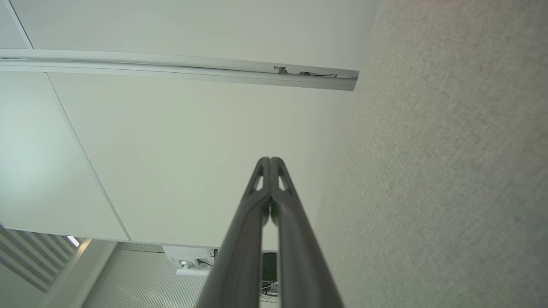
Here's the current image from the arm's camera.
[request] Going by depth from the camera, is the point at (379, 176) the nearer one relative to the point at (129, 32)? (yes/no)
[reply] yes
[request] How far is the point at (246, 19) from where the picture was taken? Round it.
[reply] 22 in
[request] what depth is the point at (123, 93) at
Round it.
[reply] 27 in
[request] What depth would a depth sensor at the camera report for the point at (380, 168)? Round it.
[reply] 10 in
